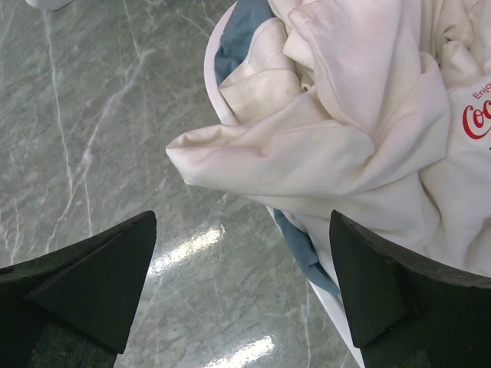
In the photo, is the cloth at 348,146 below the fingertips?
No.
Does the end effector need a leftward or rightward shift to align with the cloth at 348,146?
Right.
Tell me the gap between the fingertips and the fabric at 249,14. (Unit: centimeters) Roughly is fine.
17 cm.
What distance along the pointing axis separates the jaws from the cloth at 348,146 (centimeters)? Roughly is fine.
5 cm.
